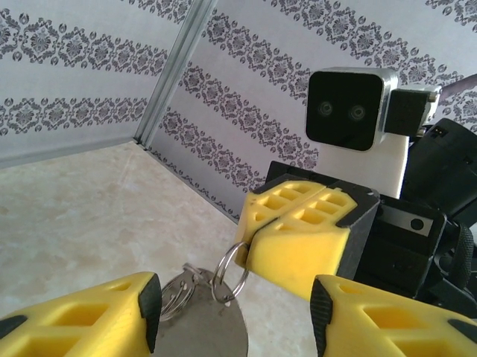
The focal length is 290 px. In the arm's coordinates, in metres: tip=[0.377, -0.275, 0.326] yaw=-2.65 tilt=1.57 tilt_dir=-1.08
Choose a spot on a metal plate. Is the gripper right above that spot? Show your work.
Metal plate: pixel (207, 329)
Where the gripper would land: (209, 321)
Gap right in the picture ≈ 0.001 m
Gap up in the picture ≈ 0.000 m
Picture right, in the arm's axes = (cos(yaw), sin(yaw)) = (cos(-2.65), sin(-2.65)) = (-0.882, -0.472)
Picture up, in the arm's axes = (-sin(yaw), cos(yaw)) = (0.472, -0.882)
Move = gap right × picture right + gap up × picture up = 0.001 × (-0.882, -0.472) + 0.000 × (0.472, -0.882) = (-0.001, 0.000) m
Target = tip + move = (0.377, -0.275) + (-0.001, 0.000) = (0.376, -0.275) m
Distance to move = √((-0.001)² + 0.000²) = 0.001 m
Lined up (within 0.02 m)? 0.001 < 0.02, so yes
